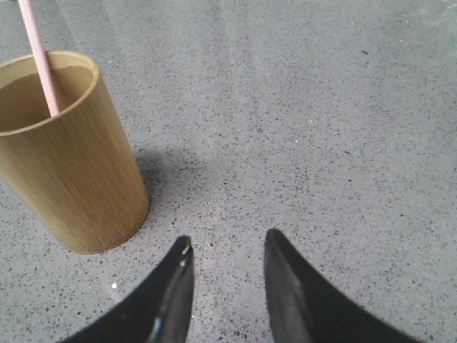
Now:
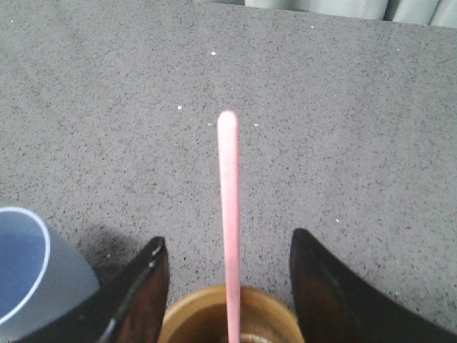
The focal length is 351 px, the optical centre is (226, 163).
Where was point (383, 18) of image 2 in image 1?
out of view
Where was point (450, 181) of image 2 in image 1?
[257, 68]
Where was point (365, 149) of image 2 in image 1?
[196, 62]
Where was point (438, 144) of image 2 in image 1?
[248, 50]
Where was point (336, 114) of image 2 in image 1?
[174, 46]
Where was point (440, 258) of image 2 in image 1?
[250, 109]
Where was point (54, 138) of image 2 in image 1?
out of view
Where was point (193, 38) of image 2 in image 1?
[54, 19]
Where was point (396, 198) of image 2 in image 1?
[219, 84]
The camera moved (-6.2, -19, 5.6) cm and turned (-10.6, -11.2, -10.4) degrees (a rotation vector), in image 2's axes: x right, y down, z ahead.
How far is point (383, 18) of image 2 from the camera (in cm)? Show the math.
Match in image 1: out of view, so can't triangulate
Depth ≈ 45.9 cm
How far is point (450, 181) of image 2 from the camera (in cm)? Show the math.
Match in image 1: (257, 68)
Lens distortion: small
Without the rotation = (257, 68) rotated by (10.6, 11.2, 10.4) degrees = (358, 3)
Disparity in y = 3 - 181 = -178 px
Pixels from centre = 3 - 163 = -160 px
Depth = (focal length · move down - pixels from centre · move ahead) / disparity = (351 · (-19) - (-160) · 5.6) / (-178) = (-6669 - (-896)) / (-178) = -5773 / (-178) = 32.4 cm
